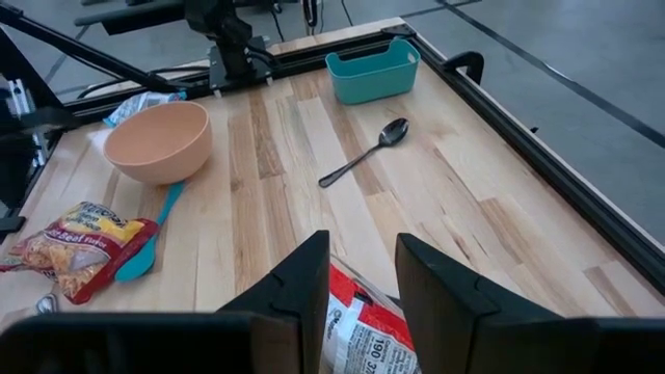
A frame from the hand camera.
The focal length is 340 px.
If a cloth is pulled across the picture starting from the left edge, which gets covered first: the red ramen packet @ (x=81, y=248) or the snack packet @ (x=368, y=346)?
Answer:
the red ramen packet
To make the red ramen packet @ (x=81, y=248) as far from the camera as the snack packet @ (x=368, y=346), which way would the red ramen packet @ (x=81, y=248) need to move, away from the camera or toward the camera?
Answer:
toward the camera
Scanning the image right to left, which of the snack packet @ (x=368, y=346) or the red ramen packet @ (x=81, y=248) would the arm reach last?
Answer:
the red ramen packet
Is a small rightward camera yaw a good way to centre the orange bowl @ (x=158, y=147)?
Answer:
no
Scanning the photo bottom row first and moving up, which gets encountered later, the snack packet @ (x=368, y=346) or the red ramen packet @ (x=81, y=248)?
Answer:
the red ramen packet
